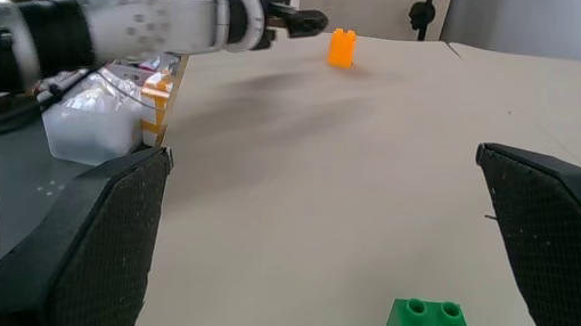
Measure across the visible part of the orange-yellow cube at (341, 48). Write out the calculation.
Actual size ≈ 4.3 cm
Opposite edges: (339, 67), (344, 33)
Size in the image = sqrt((344 - 339)^2 + (67 - 33)^2) = 34 px
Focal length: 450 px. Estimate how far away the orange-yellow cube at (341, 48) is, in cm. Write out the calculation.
Depth = focal length * actual size / size in the image = 450 * 4.3 / 34 = 56.9 cm
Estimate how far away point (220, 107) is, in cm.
42.3
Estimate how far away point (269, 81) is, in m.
0.496
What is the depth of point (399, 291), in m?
0.253
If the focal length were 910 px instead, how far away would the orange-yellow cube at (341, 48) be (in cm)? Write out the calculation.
Depth = focal length * actual size / size in the image = 910 * 4.3 / 34 = 115.1 cm
